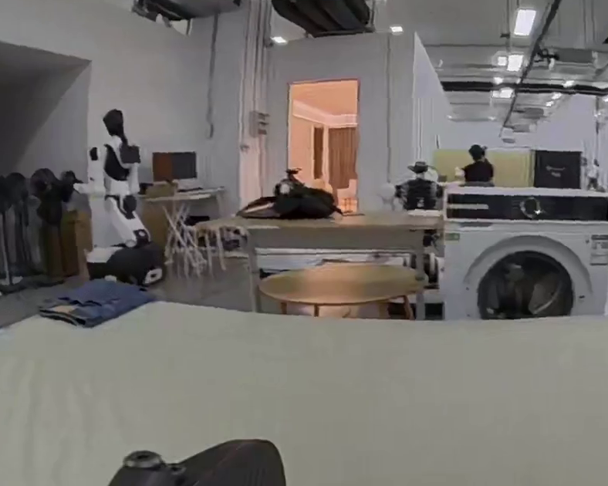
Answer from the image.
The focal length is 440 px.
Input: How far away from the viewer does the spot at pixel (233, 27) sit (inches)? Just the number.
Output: 244
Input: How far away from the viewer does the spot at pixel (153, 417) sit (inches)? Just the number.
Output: 24
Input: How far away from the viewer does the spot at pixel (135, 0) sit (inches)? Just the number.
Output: 219
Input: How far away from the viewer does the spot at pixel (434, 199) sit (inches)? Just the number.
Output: 111
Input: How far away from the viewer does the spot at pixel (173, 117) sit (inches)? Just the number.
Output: 239
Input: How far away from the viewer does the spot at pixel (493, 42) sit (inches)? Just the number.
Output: 298
